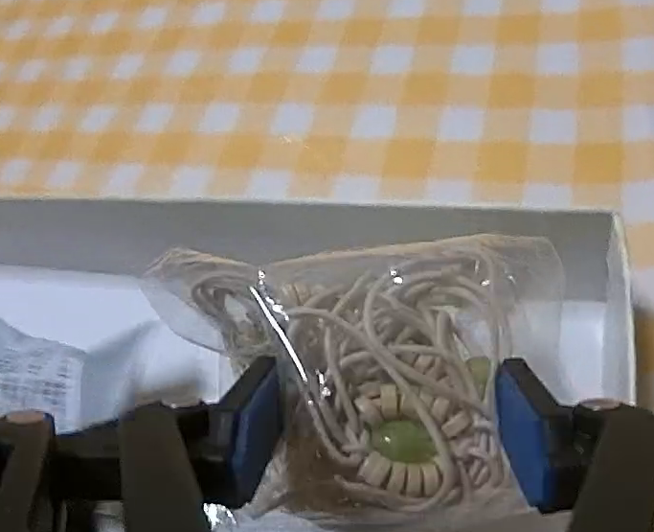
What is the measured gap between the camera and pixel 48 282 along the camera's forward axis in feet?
1.002

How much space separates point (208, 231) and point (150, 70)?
0.162 meters

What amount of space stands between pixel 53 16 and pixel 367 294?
383mm

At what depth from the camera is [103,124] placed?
14.22 inches

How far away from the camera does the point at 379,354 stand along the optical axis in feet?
0.475

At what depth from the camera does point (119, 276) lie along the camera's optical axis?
0.294 m

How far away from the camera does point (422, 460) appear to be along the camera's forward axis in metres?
0.136

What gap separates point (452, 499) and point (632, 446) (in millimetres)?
60

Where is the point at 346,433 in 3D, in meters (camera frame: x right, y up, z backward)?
(0.003, -0.033, -0.139)

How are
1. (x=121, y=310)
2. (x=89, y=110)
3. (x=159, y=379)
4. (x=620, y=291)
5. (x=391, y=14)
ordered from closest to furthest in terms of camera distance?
(x=620, y=291) < (x=159, y=379) < (x=121, y=310) < (x=391, y=14) < (x=89, y=110)

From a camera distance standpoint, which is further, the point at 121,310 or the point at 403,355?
the point at 121,310

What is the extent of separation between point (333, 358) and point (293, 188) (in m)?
0.165

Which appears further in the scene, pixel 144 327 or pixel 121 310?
pixel 121 310

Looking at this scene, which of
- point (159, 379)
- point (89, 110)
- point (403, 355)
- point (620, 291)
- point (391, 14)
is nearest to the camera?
point (403, 355)

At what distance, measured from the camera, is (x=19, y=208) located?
0.907ft

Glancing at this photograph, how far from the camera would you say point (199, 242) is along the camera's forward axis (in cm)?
25.8

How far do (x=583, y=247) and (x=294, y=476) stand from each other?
11.8cm

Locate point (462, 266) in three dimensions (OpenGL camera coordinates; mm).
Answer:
(29, 0, -154)

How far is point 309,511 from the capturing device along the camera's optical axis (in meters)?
0.140

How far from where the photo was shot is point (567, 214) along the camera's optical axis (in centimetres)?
19.8

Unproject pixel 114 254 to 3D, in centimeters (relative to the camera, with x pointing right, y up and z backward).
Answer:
(-8.7, 0.4, -28.3)

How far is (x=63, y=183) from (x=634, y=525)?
33.4 cm

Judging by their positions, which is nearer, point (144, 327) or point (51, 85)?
point (144, 327)
